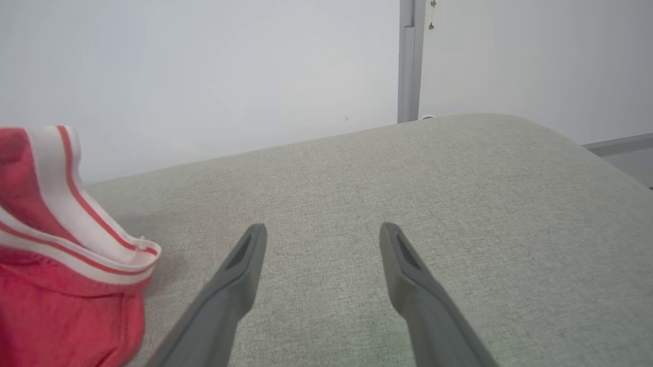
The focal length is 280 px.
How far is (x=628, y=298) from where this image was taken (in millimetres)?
166

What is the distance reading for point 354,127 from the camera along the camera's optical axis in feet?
1.901

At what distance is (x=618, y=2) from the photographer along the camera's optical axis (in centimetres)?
58.6

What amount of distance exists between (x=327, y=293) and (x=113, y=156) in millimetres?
548

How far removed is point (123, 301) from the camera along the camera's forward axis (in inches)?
7.10

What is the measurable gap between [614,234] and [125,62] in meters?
0.638

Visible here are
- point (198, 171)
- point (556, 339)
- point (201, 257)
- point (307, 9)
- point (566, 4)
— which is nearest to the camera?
point (556, 339)

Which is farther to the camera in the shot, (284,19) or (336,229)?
(284,19)

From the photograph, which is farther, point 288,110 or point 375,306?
point 288,110

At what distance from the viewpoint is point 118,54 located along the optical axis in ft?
1.427

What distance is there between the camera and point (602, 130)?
77.4 cm

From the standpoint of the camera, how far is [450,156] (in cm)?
30.6

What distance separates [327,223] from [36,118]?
583mm

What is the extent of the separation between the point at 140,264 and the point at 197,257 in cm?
5.1

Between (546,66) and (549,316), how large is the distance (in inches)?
27.52

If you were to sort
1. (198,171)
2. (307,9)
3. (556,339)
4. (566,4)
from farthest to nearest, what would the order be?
1. (566,4)
2. (307,9)
3. (198,171)
4. (556,339)

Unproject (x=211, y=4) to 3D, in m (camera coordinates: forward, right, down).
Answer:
(0.423, -0.180, -0.279)

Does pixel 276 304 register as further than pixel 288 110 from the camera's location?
No

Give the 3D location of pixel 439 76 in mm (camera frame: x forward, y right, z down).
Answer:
(613, 245, -232)

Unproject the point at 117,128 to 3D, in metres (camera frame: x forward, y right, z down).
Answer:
(0.498, -0.388, -0.102)

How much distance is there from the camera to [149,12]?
412 mm

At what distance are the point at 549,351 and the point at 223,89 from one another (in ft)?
1.736

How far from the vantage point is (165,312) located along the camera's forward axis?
192mm
